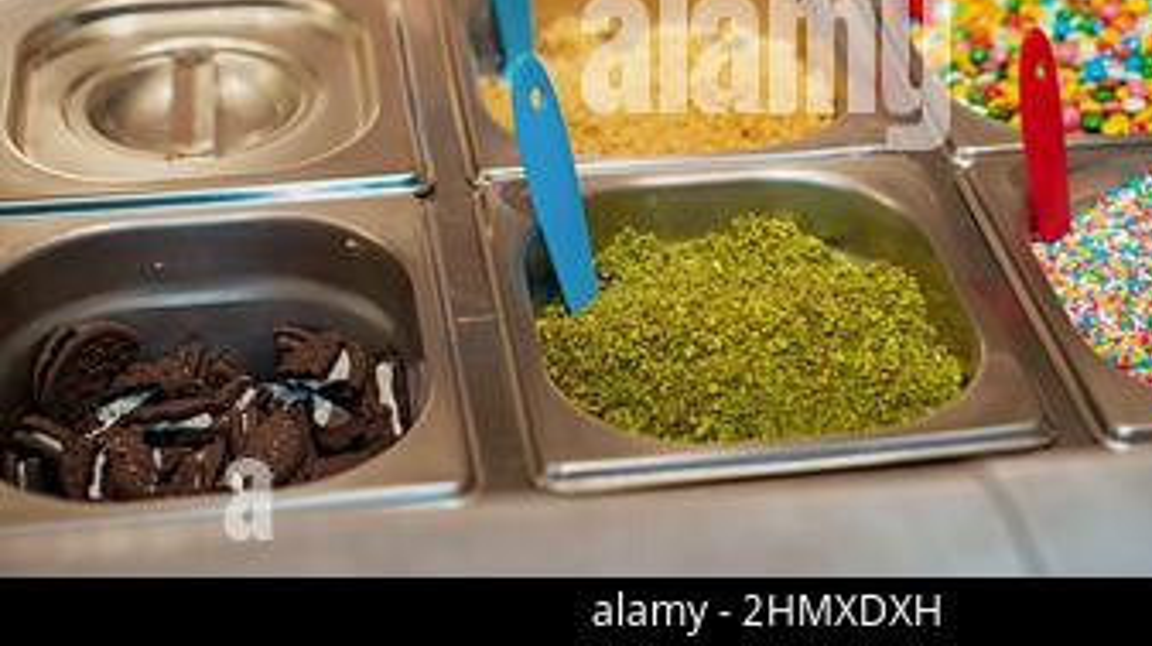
<question>how long the stainless steel serving tray near (x=828, y=210) is? In centimeters, please.</question>
<answer>17</answer>
<question>depth of the red plastic scoop handle near (x=1044, y=138)
In centimeters, please.</question>
<answer>109</answer>
